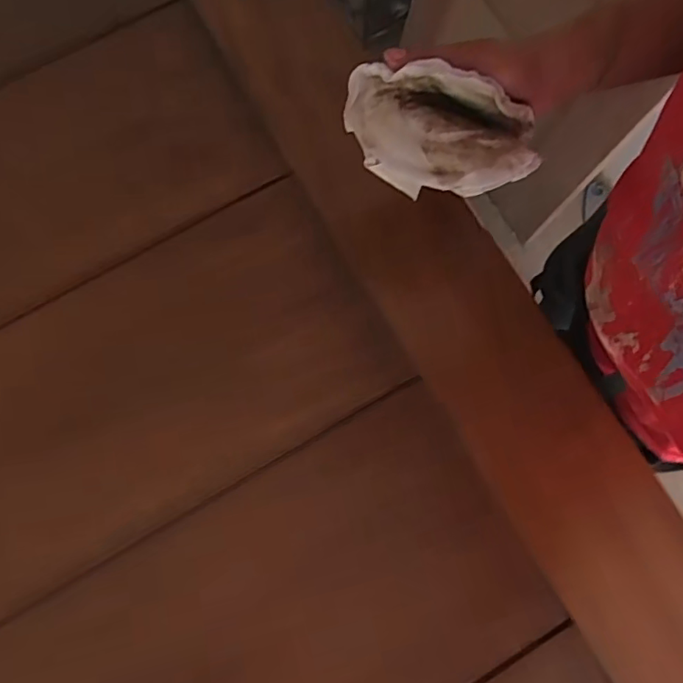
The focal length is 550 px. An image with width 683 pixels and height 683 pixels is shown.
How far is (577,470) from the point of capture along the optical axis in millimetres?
530

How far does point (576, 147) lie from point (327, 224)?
766mm

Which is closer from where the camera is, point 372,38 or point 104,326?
point 104,326

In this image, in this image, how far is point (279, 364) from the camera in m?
0.554

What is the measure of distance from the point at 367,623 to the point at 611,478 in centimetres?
26.4

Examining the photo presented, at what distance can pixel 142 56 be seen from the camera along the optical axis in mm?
612

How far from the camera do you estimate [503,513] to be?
53.1 centimetres

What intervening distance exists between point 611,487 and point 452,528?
0.505 feet

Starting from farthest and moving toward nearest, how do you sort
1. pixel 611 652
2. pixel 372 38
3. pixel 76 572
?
pixel 372 38 → pixel 76 572 → pixel 611 652

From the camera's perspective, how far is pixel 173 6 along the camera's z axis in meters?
0.619

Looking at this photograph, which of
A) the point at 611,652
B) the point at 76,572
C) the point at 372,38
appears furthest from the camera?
the point at 372,38

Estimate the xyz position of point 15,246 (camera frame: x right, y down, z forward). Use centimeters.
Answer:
(-34.5, -10.1, 58.4)

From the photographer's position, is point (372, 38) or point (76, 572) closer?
point (76, 572)

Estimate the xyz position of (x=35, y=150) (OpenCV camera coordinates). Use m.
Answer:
(-0.331, -0.207, 0.597)

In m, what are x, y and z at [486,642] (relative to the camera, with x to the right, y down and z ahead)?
(0.130, 0.271, 0.495)

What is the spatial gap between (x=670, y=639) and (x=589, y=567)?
76 mm

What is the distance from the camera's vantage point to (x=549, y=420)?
0.540 metres

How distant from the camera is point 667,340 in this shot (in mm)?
400

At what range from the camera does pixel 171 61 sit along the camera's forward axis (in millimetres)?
613

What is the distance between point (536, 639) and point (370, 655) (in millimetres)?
151

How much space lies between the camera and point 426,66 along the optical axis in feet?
1.379

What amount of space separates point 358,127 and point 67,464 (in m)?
0.400

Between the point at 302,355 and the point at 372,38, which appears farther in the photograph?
the point at 372,38
